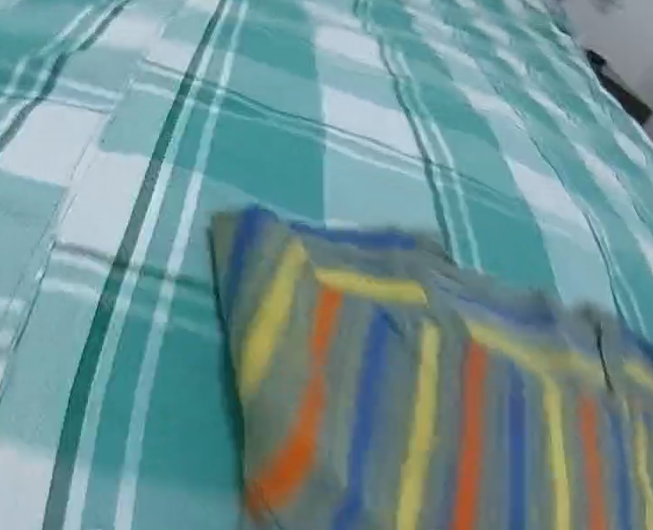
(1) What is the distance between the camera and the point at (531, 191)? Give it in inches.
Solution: roughly 17.6 in
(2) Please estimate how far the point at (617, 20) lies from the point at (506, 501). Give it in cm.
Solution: roughly 210.3 cm
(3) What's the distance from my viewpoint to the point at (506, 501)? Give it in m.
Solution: roughly 0.209 m
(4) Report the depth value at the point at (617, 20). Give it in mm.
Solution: roughly 1715 mm
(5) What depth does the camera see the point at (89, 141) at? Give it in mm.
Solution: roughly 263 mm
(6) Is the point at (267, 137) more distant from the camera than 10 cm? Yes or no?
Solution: yes
